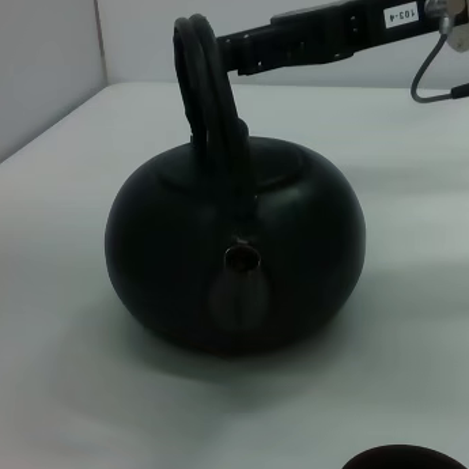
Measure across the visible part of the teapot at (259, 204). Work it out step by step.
Physical size: about 11.6 cm
Endpoints: (144, 164), (365, 241)
Apparent size = sqrt((365 - 144)^2 + (241 - 164)^2) = 234 px
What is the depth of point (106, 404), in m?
0.393
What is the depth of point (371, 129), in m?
0.689
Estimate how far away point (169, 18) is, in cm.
81.5
